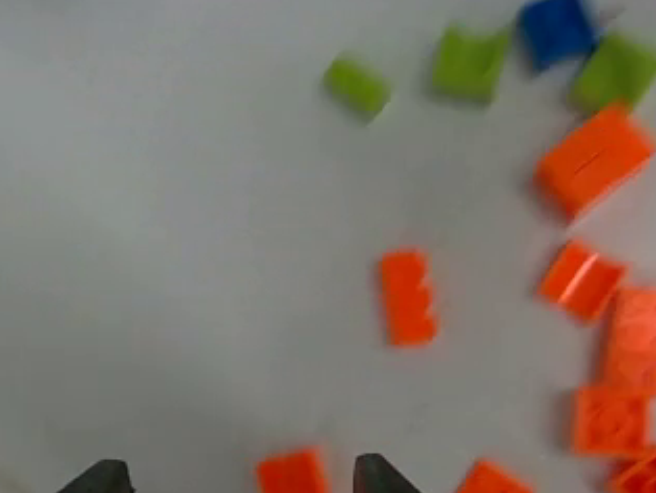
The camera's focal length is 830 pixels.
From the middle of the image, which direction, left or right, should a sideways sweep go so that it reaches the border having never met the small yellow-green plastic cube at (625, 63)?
Left.
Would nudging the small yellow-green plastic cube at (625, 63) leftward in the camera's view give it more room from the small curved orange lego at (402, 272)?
No.
